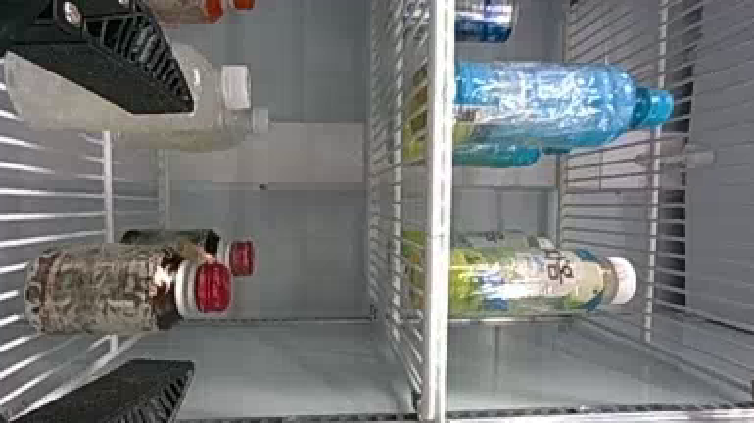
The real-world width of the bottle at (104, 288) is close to 6.3 centimetres.
